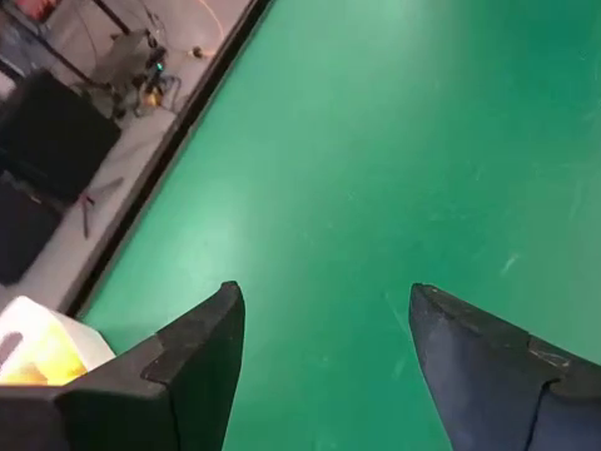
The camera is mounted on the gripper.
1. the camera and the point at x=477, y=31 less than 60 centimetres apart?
yep
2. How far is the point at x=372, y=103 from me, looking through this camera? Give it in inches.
I'd estimate 15.0 inches.
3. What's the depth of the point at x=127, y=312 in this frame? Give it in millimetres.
The camera is 410 millimetres from the point at x=127, y=312.
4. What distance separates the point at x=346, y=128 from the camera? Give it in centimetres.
About 38.1 centimetres from the camera.
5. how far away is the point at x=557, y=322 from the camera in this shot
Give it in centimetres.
Approximately 22.8 centimetres.
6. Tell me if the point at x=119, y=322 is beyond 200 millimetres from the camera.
yep
